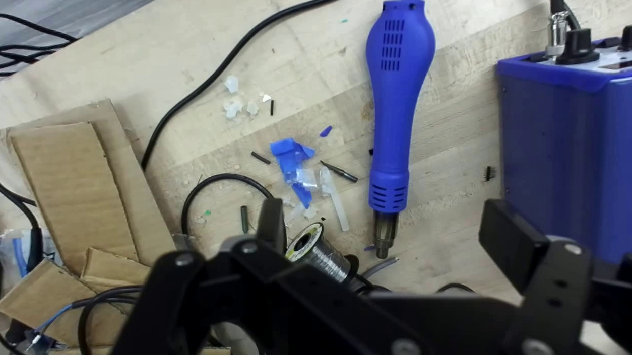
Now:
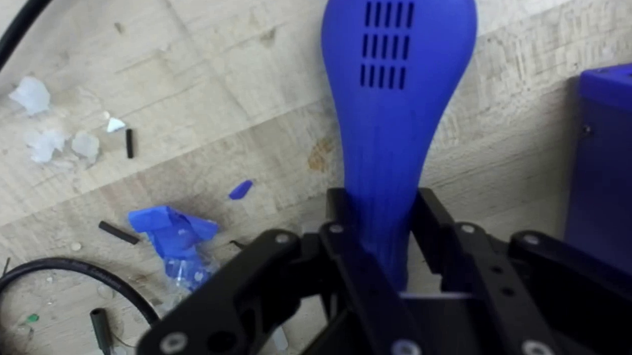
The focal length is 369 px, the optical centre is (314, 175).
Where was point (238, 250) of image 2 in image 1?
[324, 166]
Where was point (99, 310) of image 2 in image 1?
[244, 206]
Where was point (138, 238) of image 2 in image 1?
[270, 161]
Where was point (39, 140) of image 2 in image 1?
[231, 107]
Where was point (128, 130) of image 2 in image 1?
[272, 100]
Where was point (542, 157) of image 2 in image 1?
[486, 108]
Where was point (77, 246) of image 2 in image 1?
[237, 167]
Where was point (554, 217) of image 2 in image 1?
[498, 144]
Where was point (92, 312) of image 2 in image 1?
[241, 207]
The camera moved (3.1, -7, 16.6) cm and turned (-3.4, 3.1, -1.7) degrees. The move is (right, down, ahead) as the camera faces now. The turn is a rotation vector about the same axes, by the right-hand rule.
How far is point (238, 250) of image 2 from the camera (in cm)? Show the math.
Match in image 1: (324, 166)
Lens distortion: small
With the camera's turn undone = (324, 166) rotated by (3.4, -3.1, 1.7) degrees = (305, 144)
Parallax in y = 144 - 250 = -106 px
Pixels from centre = 144 - 175 = -31 px
Depth = (focal length * move down - pixels from centre * move ahead) / parallax = (369 * (-7) - (-31) * 16.6) / (-106) = (-2583 - (-514.6)) / (-106) = -2068.4 / (-106) = 19.5 cm
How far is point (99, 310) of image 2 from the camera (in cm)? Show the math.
Match in image 1: (244, 206)
Lens distortion: small
With the camera's turn undone = (244, 206) rotated by (3.4, -3.1, 1.7) degrees = (223, 182)
Parallax in y = 182 - 310 = -128 px
Pixels from centre = 182 - 175 = 7 px
Depth = (focal length * move down - pixels from centre * move ahead) / parallax = (369 * (-7) - 7 * 16.6) / (-128) = (-2583 - 116.2) / (-128) = -2699.2 / (-128) = 21.1 cm
